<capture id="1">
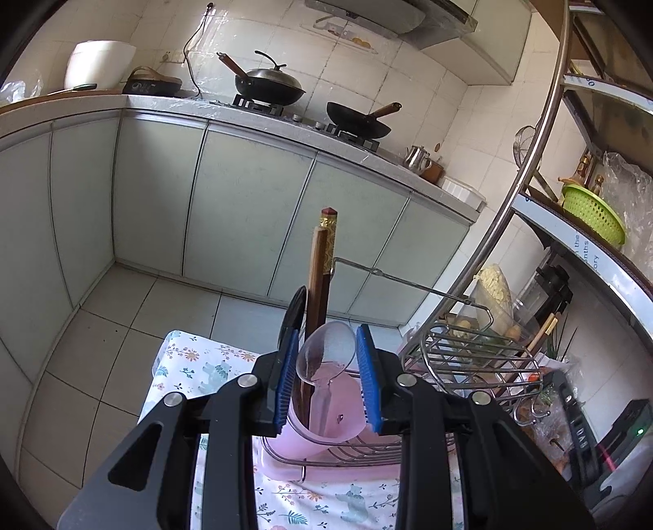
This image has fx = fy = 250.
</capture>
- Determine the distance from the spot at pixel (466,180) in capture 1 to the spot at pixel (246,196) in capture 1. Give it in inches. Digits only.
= 41.3
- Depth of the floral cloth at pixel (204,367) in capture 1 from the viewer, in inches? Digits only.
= 11.4
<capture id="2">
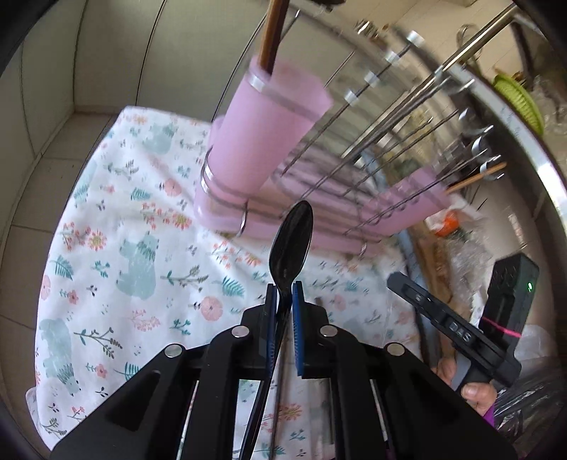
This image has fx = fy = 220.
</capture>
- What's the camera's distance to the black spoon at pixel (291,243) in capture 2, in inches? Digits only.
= 4.9
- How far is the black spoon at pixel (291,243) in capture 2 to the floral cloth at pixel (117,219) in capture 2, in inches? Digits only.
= 6.8
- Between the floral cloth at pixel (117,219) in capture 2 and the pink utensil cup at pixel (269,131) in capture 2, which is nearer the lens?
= pink utensil cup
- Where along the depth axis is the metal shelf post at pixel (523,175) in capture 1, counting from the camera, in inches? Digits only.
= 16.7
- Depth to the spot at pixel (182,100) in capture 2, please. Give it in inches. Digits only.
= 29.8
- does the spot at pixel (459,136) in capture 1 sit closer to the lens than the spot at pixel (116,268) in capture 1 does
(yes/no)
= No.
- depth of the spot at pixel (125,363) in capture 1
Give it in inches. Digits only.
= 23.4
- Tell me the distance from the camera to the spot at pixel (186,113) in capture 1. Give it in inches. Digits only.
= 24.1
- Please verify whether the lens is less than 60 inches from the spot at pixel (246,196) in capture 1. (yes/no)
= Yes.
